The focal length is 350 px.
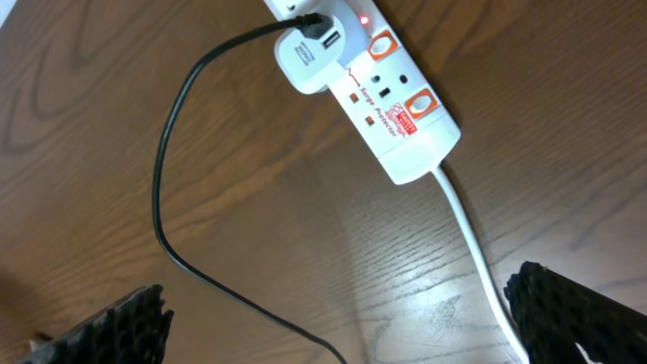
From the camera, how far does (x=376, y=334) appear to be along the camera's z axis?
1.189 feet

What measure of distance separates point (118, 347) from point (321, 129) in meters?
0.264

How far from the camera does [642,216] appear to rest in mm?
262

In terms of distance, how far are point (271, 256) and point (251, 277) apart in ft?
0.135

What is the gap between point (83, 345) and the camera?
0.069 m

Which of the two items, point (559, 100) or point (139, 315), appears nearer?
point (139, 315)

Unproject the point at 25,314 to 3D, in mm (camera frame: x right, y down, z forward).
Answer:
(-491, 219, 578)

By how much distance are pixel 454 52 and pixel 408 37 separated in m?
0.039

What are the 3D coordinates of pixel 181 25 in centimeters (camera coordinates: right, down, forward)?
(-14.1, -15.6, 34.6)

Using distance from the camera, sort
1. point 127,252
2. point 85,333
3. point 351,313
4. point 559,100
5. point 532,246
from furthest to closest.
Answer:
point 127,252 → point 351,313 → point 532,246 → point 559,100 → point 85,333

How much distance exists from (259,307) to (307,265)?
3.42 inches

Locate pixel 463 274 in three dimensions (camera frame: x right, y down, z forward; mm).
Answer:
(126, 83, 316)

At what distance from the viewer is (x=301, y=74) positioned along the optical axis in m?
0.262

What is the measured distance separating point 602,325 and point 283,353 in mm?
399

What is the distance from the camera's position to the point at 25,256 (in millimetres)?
536

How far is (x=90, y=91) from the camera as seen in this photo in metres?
0.408

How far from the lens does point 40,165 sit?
47.1 cm

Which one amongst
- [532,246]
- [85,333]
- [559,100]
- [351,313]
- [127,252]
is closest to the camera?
[85,333]

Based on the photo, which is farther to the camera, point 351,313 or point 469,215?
point 351,313

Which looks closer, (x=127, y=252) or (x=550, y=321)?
(x=550, y=321)

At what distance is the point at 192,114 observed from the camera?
0.368 meters

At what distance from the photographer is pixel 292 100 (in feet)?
1.075

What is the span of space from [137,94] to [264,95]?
0.160 metres
